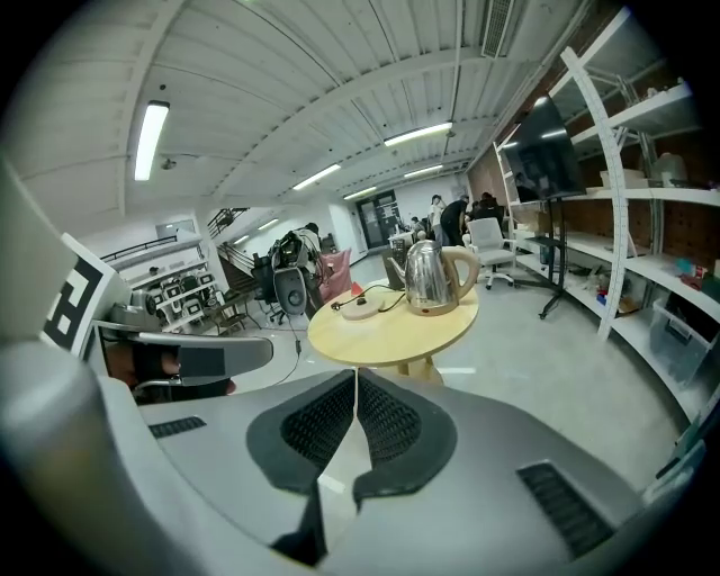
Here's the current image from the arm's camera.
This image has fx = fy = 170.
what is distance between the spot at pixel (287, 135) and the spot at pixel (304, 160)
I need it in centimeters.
116.2 centimeters.
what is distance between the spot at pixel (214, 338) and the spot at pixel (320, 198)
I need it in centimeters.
563.6 centimeters.
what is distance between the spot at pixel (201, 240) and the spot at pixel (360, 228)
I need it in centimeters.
442.9 centimeters.
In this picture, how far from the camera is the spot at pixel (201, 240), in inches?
104.0 inches.
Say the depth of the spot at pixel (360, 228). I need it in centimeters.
552.7 centimeters.
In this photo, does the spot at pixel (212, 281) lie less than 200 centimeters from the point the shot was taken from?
No.
